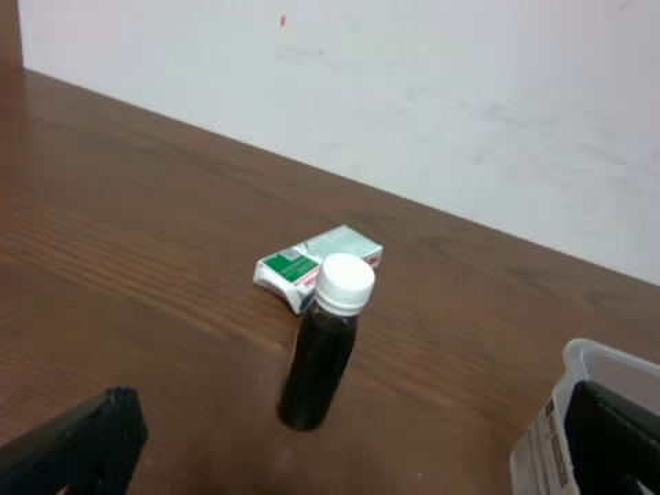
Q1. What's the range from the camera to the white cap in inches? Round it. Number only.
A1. 9

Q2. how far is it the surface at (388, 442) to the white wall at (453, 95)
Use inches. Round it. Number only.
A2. 16

